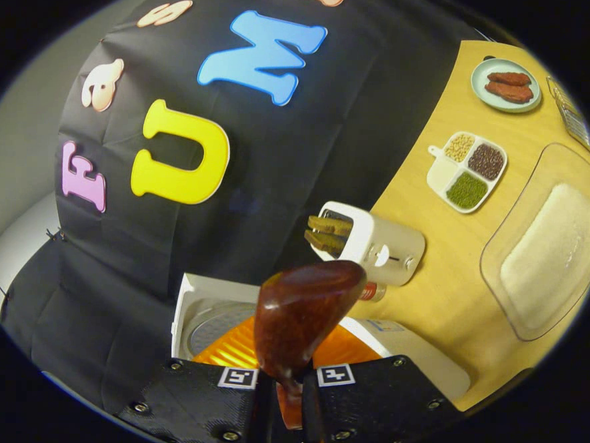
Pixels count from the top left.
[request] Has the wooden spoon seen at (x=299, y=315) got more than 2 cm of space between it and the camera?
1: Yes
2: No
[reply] 1
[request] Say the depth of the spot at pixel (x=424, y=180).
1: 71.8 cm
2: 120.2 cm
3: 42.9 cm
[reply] 3
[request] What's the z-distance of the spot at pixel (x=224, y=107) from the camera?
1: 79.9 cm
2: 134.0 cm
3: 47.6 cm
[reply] 3
